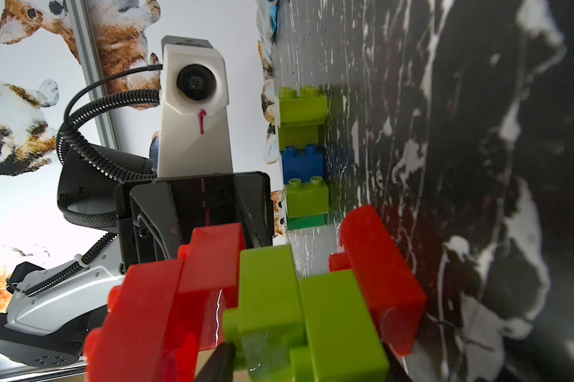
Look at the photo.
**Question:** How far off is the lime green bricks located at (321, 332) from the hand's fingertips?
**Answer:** 1.0 in.

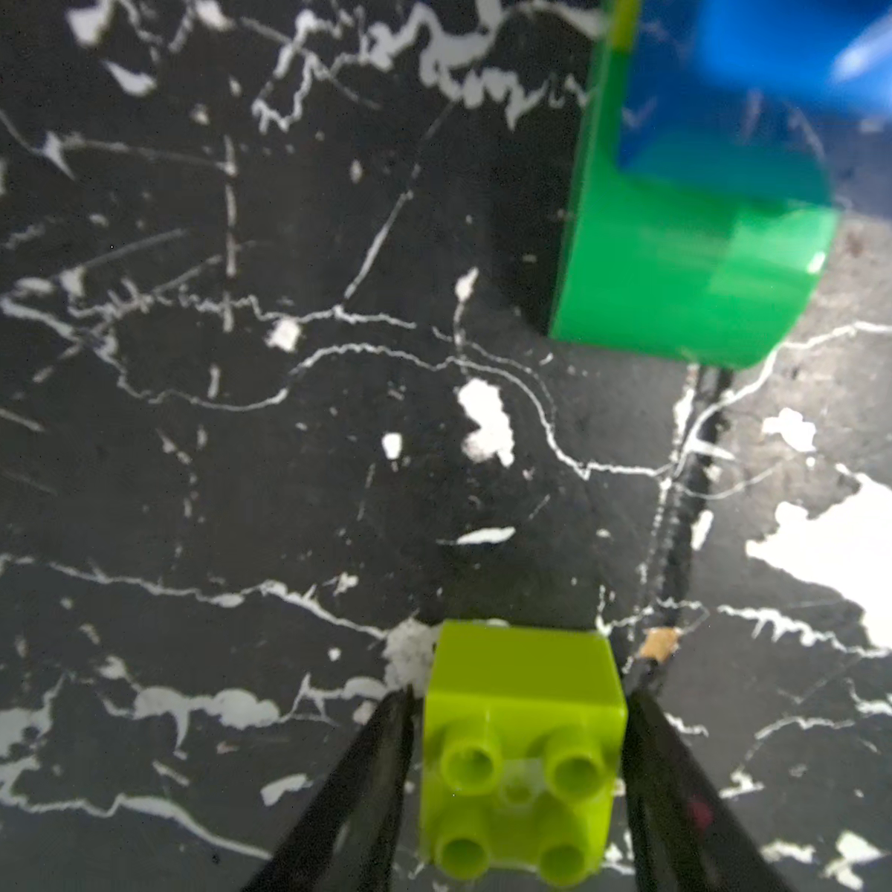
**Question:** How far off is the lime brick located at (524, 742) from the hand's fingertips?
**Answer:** 0.7 in.

